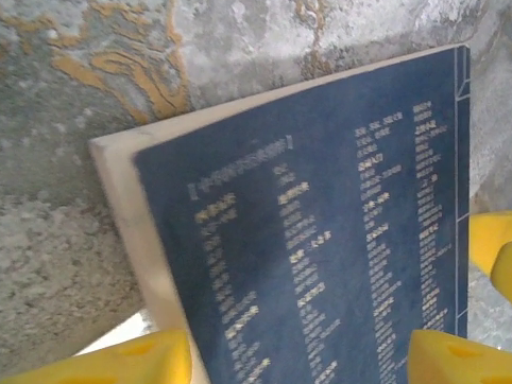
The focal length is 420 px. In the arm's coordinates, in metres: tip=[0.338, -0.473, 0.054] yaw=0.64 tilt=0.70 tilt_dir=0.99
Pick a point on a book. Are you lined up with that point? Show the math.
Book: at (291, 217)
Where the gripper would land if it went straight down: (260, 325)
Error right in the image ~ 0.011 m
Error up in the image ~ 0.027 m
Image right, in the arm's axes = (cos(yaw), sin(yaw)) = (cos(0.64), sin(0.64)) = (0.802, 0.597)
Image up, in the arm's axes = (-sin(yaw), cos(yaw)) = (-0.597, 0.802)
Move = error right * image right + error up * image up = 0.011 * (0.802, 0.597) + 0.027 * (-0.597, 0.802) = (-0.007, 0.028) m
New position = tip + move = (0.338, -0.473) + (-0.007, 0.028) = (0.331, -0.445) m
Distance to move = sqrt((-0.007)**2 + 0.028**2) = 0.029 m
Lined up (within 0.02 m)? 0.029 >= 0.02, so no
